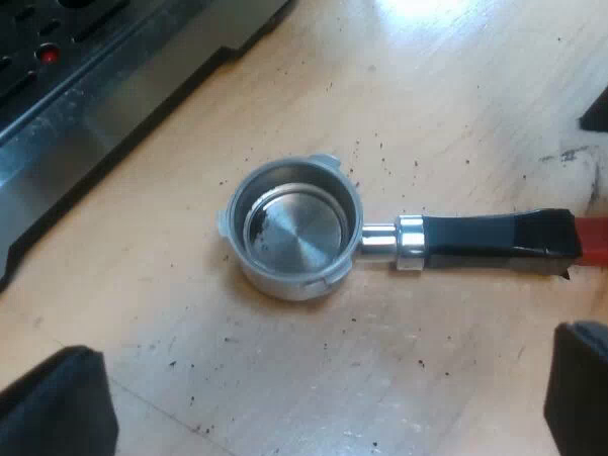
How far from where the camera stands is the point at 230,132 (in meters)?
0.332

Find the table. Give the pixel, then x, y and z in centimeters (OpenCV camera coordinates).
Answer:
[311,388], at (0.3, 6.9, 26.2)

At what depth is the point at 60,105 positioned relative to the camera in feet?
0.906

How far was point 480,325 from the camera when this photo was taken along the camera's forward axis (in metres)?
0.283

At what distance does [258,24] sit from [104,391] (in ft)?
0.935

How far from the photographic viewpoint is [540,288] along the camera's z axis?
0.968 feet

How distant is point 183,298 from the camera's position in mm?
280

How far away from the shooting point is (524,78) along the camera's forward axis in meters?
0.367

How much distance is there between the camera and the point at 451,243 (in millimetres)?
275

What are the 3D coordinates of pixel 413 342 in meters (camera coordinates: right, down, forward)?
(0.049, 0.052, 0.276)

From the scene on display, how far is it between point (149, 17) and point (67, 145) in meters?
0.077

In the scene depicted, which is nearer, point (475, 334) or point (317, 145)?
point (475, 334)

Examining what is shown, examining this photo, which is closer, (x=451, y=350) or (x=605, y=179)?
(x=451, y=350)

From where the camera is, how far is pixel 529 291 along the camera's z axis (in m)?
0.294

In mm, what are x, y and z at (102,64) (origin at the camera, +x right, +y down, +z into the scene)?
(-93, -76, 289)

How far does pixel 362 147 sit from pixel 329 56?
69 millimetres

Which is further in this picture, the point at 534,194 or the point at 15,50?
the point at 534,194

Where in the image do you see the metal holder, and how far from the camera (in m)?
(294,230), 0.281 m

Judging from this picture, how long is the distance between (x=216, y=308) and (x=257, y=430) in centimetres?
5.7
